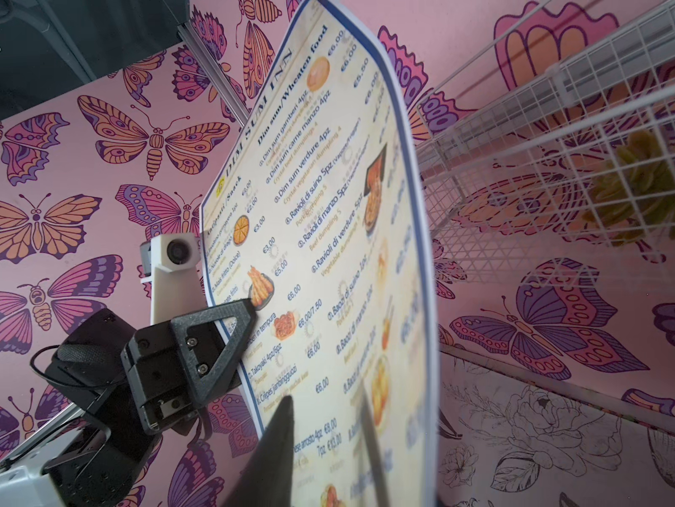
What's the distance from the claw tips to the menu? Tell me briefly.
roughly 8.4 centimeters

